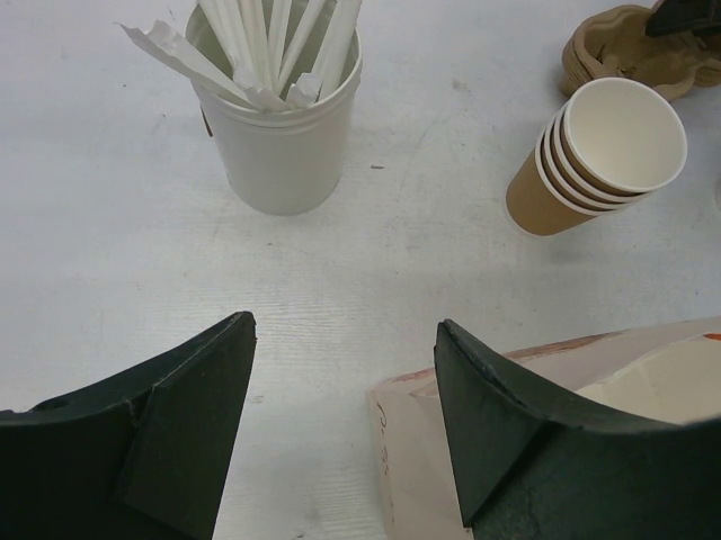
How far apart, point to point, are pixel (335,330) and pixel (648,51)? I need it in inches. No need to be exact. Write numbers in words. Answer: Seventeen inches
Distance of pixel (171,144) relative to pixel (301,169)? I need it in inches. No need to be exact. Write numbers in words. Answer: Six inches
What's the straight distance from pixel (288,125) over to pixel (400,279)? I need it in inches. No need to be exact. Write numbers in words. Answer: Seven inches
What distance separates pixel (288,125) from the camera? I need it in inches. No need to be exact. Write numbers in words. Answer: Ten inches
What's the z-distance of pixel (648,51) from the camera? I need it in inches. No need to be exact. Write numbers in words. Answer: Seventeen inches
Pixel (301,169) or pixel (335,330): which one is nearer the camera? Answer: Pixel (301,169)
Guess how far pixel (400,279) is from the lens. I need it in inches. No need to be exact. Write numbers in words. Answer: Fifteen inches
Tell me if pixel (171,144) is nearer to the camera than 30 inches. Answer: Yes
